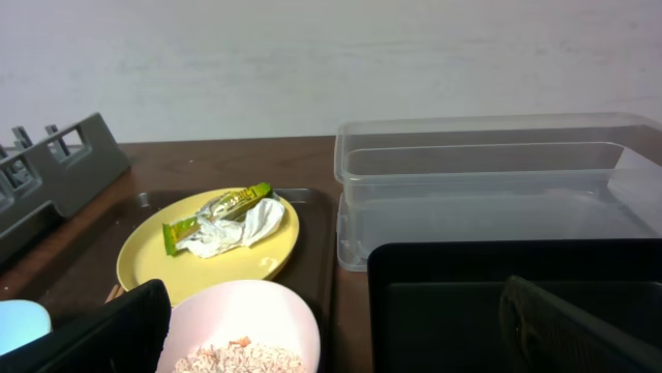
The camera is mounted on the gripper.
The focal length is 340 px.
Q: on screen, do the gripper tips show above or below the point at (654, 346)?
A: above
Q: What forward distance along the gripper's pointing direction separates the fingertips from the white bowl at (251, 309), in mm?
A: 129 millimetres
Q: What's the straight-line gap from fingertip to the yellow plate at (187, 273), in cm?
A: 28.4 centimetres
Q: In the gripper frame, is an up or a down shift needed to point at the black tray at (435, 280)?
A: down
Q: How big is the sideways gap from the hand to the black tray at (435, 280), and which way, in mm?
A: 98 millimetres right
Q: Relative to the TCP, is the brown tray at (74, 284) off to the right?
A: no
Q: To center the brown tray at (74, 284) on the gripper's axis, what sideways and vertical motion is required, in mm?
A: 257 millimetres left, 160 millimetres down
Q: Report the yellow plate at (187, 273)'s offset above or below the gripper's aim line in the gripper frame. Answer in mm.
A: 148 millimetres down
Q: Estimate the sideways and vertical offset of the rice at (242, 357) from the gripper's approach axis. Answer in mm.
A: 64 millimetres left, 148 millimetres down
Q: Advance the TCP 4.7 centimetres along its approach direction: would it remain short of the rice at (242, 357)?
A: yes
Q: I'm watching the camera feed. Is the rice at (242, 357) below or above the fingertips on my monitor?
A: below
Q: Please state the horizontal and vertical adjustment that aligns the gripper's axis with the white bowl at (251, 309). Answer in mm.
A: 61 millimetres left, 129 millimetres down
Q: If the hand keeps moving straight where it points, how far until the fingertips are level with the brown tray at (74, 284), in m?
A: 0.191 metres
